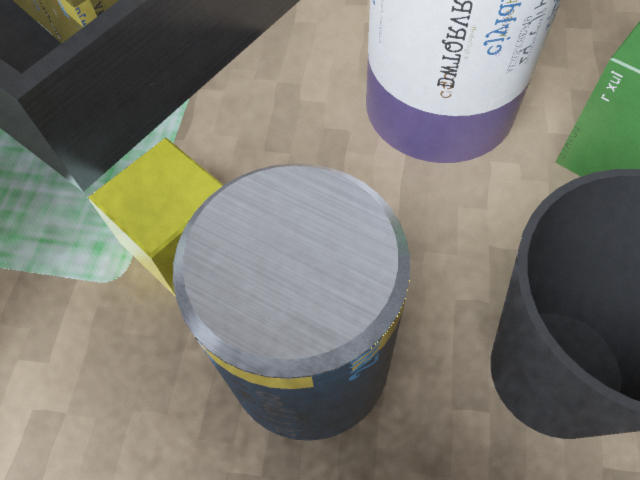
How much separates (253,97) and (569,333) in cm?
21.9

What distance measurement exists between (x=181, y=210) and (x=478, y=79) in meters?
0.15

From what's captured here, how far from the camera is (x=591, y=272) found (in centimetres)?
24.7

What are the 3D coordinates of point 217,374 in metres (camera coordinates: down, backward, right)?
(0.063, -0.274, -0.048)

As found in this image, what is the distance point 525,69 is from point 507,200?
70 millimetres

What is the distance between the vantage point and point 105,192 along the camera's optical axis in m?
0.27

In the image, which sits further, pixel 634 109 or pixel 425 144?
pixel 425 144

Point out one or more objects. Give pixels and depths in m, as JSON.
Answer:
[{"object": "block", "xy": [154, 205], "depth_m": 0.265}, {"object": "can", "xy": [296, 294], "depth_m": 0.173}]

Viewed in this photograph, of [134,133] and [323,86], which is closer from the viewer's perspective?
[134,133]

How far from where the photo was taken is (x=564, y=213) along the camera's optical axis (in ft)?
0.69

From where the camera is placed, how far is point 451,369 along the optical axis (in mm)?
271

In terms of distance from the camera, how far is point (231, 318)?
0.557 ft

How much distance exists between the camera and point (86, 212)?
320 millimetres

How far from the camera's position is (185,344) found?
0.925ft

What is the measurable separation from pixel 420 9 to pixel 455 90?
0.151 ft

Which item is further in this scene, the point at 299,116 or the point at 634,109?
the point at 299,116

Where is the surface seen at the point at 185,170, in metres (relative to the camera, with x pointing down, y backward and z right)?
(-0.032, -0.273, -0.063)

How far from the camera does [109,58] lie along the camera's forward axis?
0.951 ft
